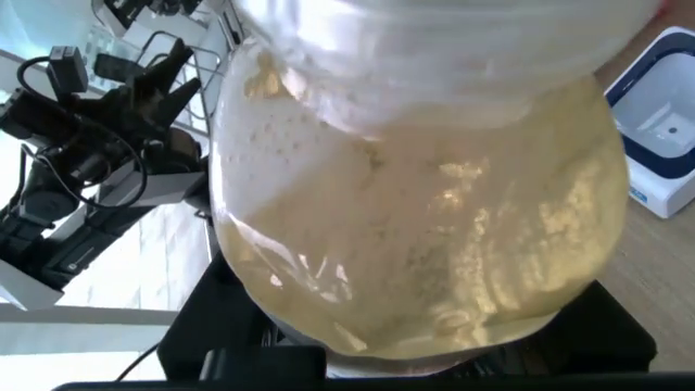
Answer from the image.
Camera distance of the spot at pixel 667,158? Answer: 25.9 centimeters
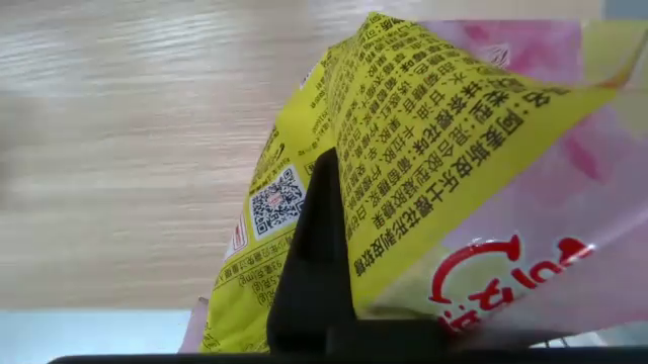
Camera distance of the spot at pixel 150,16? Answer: 24.4 centimeters
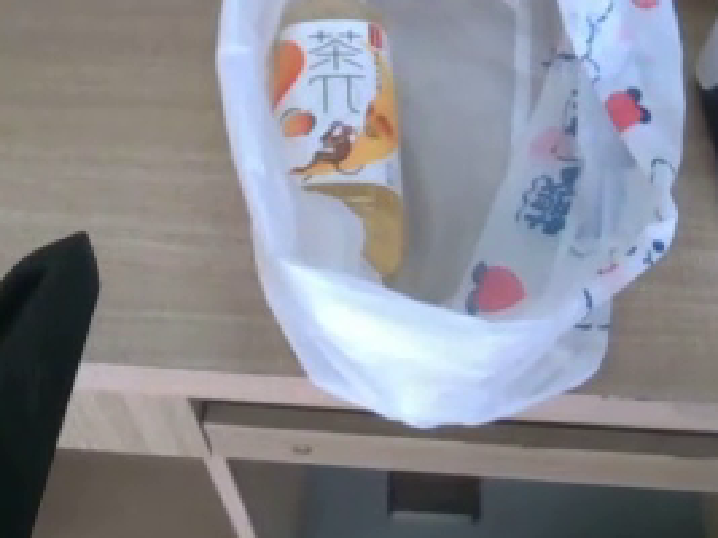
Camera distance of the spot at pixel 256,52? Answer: 40.1 centimeters
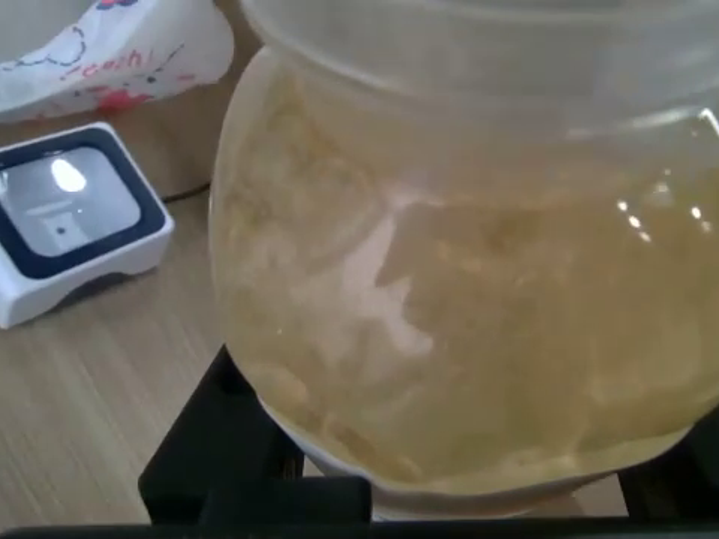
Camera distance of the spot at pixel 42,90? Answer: 34.4 centimeters
